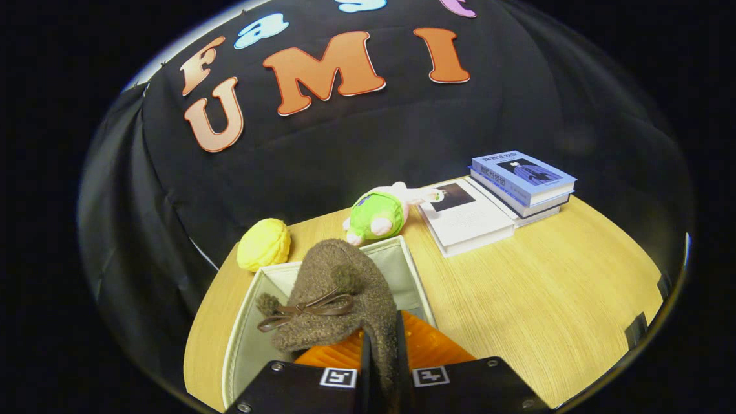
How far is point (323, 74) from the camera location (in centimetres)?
54.0

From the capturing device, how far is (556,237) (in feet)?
1.018

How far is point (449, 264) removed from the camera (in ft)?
1.167

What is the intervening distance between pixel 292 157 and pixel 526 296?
0.756 m

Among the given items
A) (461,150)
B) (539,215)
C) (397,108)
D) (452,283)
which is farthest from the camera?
(461,150)

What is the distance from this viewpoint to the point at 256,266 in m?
0.472

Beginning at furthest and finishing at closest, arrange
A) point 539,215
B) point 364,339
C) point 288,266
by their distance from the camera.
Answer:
point 539,215 > point 288,266 > point 364,339

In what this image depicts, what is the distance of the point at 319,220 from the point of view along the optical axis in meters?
0.684

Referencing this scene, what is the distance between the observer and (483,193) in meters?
0.483

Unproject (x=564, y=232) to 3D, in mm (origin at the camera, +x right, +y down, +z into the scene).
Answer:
(425, 51, 309)

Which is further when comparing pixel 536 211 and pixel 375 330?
pixel 536 211

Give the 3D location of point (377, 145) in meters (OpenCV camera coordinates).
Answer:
(0.027, -0.236, 0.677)

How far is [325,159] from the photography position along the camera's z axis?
2.255 feet

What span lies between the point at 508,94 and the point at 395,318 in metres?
0.917

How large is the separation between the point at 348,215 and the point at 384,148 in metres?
0.281

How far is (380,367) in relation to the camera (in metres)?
0.076

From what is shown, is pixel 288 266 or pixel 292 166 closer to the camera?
pixel 288 266

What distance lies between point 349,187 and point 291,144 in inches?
10.57

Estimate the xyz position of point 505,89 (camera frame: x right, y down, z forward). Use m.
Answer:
(0.513, -0.548, 0.569)

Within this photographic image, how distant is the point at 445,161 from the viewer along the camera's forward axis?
71.6 cm

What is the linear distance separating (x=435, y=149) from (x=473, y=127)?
0.184 meters

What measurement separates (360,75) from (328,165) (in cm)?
36.7

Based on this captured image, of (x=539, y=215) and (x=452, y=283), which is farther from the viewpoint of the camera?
(x=539, y=215)
